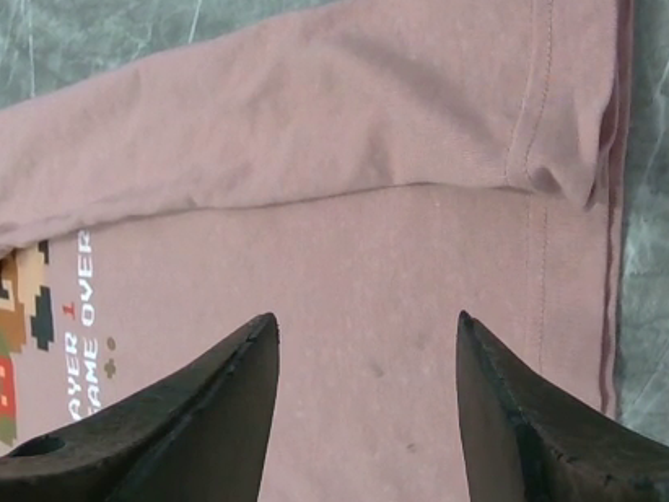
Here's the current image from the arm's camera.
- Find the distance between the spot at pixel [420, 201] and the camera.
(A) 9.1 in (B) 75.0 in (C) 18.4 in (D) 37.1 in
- (A)
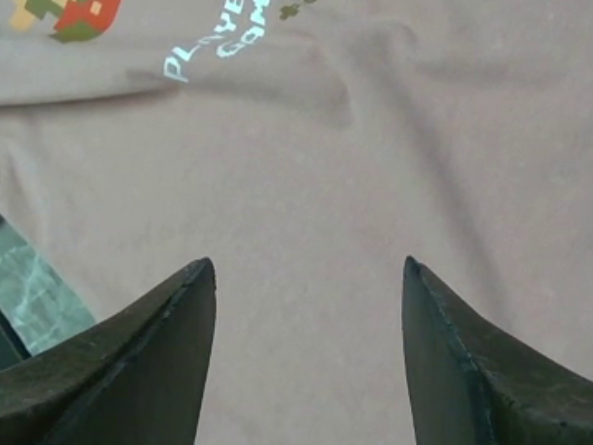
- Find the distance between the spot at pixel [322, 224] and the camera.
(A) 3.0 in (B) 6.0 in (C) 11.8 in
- (C)
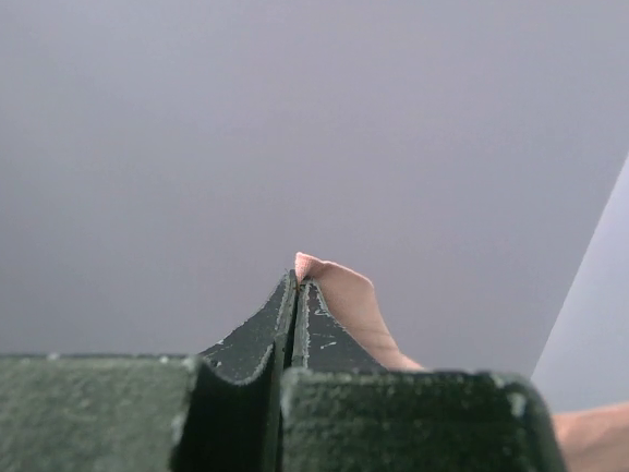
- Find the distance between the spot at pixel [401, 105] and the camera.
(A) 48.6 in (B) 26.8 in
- (B)
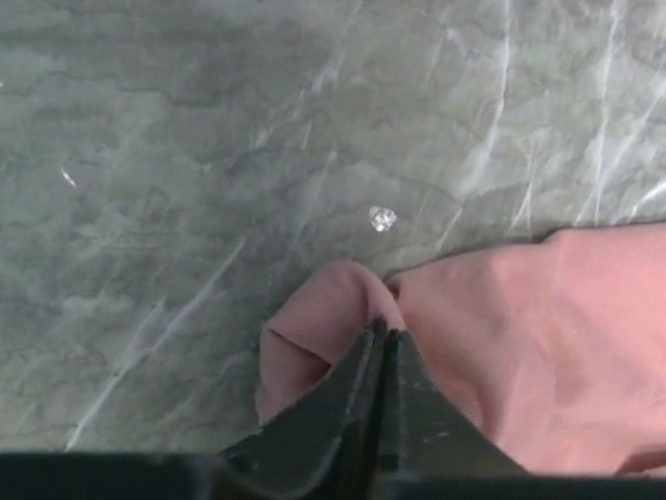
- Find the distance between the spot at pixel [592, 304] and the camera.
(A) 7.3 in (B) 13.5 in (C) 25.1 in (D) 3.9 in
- (A)
